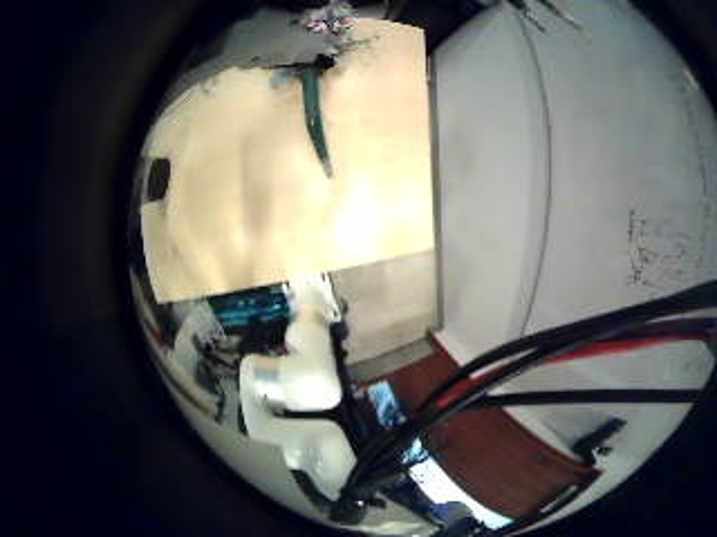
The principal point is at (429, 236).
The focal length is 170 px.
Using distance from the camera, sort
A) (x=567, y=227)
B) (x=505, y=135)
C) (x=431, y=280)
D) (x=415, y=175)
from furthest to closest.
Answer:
(x=431, y=280)
(x=505, y=135)
(x=567, y=227)
(x=415, y=175)

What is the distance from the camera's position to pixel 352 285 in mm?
1123

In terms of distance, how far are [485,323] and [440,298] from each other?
53.3 centimetres

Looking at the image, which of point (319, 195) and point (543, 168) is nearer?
point (319, 195)

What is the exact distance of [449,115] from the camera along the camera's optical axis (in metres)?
0.94

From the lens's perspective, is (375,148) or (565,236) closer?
(375,148)

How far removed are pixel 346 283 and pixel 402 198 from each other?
945 mm

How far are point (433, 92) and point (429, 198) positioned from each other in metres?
1.09

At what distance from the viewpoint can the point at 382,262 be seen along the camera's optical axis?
1199 millimetres

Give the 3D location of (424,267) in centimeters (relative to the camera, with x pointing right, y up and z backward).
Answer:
(-4.9, -25.8, -139.7)

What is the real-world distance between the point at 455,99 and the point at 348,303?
5.190ft

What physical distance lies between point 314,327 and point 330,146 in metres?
0.39

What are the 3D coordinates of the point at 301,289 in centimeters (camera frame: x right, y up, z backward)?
(-35.0, -14.4, -37.2)

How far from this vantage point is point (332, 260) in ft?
1.25

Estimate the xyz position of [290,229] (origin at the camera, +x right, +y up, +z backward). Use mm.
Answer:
(-322, 17, -314)

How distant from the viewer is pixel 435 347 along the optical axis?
1.49 metres

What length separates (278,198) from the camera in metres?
0.29

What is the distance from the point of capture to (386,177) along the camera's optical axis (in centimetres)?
40.6

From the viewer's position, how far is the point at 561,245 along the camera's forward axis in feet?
1.85

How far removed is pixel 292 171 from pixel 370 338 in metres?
1.48

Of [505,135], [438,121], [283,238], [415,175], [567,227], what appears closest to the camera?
[283,238]

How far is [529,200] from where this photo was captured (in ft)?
2.16

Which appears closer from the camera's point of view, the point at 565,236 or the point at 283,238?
the point at 283,238
